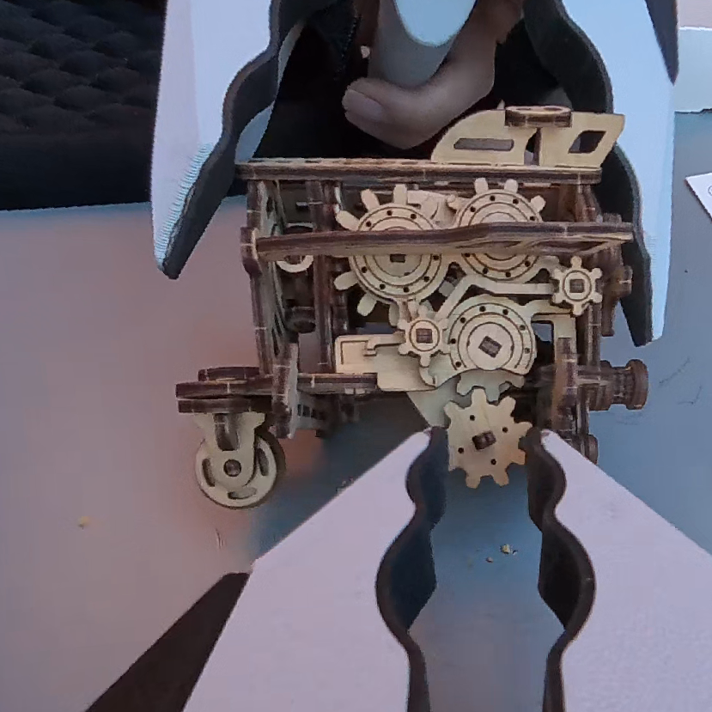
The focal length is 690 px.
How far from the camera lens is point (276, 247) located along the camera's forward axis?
0.152 meters

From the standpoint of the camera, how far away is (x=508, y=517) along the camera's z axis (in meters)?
0.186

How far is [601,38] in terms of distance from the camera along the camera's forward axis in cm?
18.0

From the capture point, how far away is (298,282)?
0.161m

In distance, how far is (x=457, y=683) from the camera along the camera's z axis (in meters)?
0.157

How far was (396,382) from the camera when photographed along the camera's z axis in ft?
0.491

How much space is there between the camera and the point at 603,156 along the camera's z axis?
0.161 m
